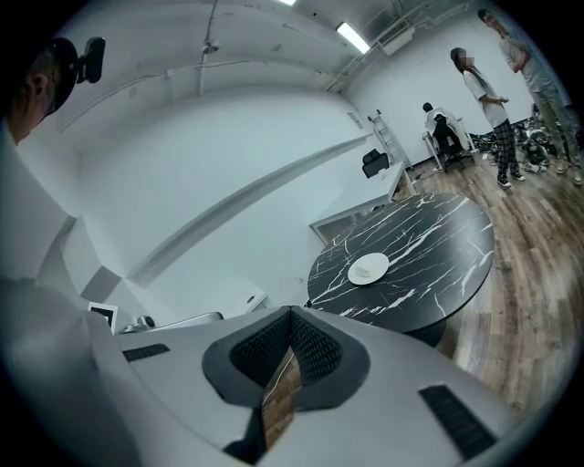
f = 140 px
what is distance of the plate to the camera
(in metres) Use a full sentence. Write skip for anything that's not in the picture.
From the lens, the plate is about 0.44m away.
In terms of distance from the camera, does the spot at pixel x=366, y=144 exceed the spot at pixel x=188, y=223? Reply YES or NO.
YES
